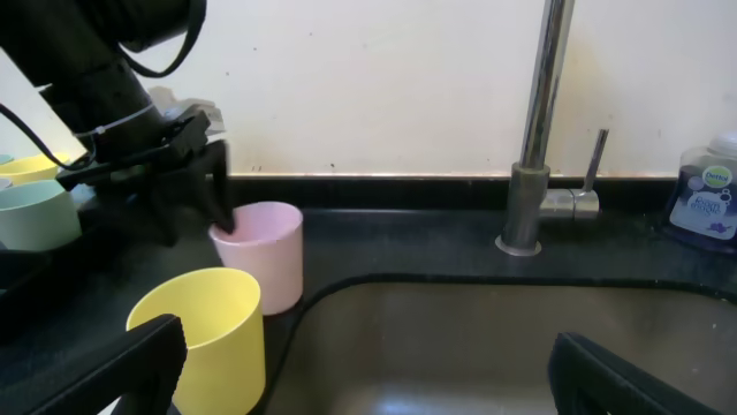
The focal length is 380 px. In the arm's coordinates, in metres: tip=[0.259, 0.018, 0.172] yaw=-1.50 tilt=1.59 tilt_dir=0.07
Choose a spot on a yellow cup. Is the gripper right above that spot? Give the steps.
Yellow cup: at (211, 295)
Going straight down, the gripper lands: below the image
Offset right in the image ≈ -0.120 m
Offset up in the image ≈ 0.139 m
Image right, in the arm's axes = (cos(yaw), sin(yaw)) = (cos(-1.50), sin(-1.50)) = (0.071, -0.997)
Image up, in the arm's axes = (-sin(yaw), cos(yaw)) = (0.997, 0.071)
Move = offset right × image right + offset up × image up = -0.120 × (0.071, -0.997) + 0.139 × (0.997, 0.071) = (0.130, 0.130) m
New position = tip + move = (0.259, 0.018) + (0.130, 0.130) = (0.389, 0.148) m
Distance to move = √(0.130² + 0.130²) = 0.184 m
Lined up (within 0.02 m)? 0.184 ≥ 0.02, so no
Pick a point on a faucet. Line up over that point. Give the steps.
Faucet: at (536, 202)
Going straight down, the gripper lands: below the image
Offset right in the image ≈ 0.160 m
Offset up in the image ≈ 0.276 m
Image right, in the arm's axes = (cos(yaw), sin(yaw)) = (cos(-1.50), sin(-1.50)) = (0.071, -0.997)
Image up, in the arm's axes = (-sin(yaw), cos(yaw)) = (0.997, 0.071)
Move = offset right × image right + offset up × image up = 0.160 × (0.071, -0.997) + 0.276 × (0.997, 0.071) = (0.287, -0.140) m
New position = tip + move = (0.259, 0.018) + (0.287, -0.140) = (0.546, -0.122) m
Distance to move = √(0.287² + (-0.140)²) = 0.319 m
Already lined up (within 0.02 m)? 0.319 ≥ 0.02, so no
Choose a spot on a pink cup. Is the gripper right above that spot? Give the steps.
Pink cup: at (259, 251)
Going straight down, the gripper lands: below the image
Offset right in the image ≈ -0.094 m
Offset up in the image ≈ 0.177 m
Image right, in the arm's axes = (cos(yaw), sin(yaw)) = (cos(-1.50), sin(-1.50)) = (0.071, -0.997)
Image up, in the arm's axes = (-sin(yaw), cos(yaw)) = (0.997, 0.071)
Move = offset right × image right + offset up × image up = -0.094 × (0.071, -0.997) + 0.177 × (0.997, 0.071) = (0.170, 0.106) m
New position = tip + move = (0.259, 0.018) + (0.170, 0.106) = (0.429, 0.124) m
Distance to move = √(0.170² + 0.106²) = 0.200 m
Lined up (within 0.02 m)? 0.200 ≥ 0.02, so no
